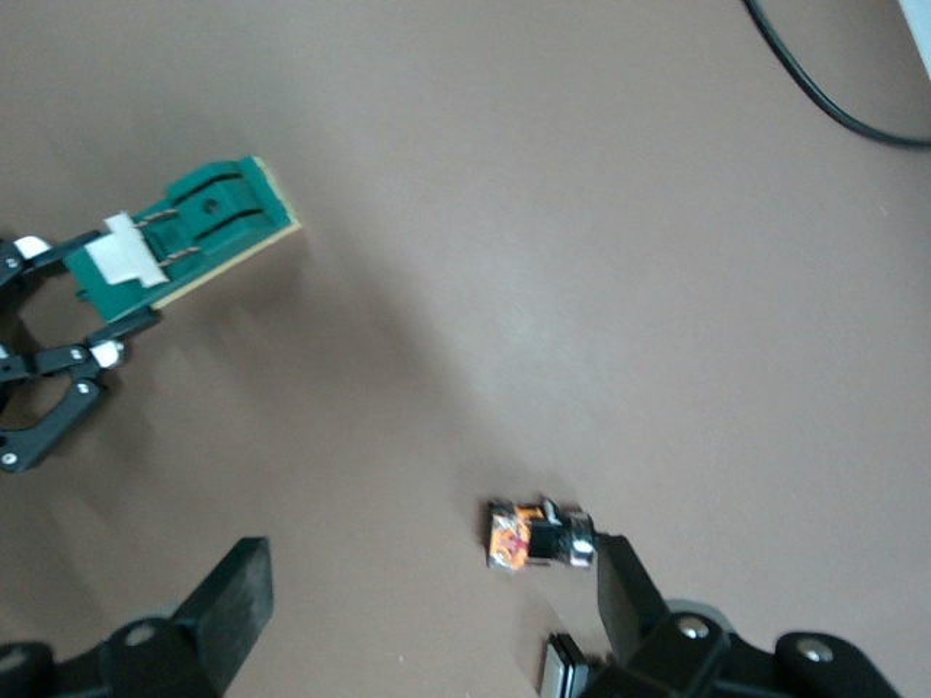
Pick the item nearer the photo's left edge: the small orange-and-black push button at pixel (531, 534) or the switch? the switch
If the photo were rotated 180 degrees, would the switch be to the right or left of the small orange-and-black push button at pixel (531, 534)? right
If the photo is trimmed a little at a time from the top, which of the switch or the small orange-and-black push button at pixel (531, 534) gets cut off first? the switch
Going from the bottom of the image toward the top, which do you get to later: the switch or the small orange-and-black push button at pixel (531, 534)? the switch
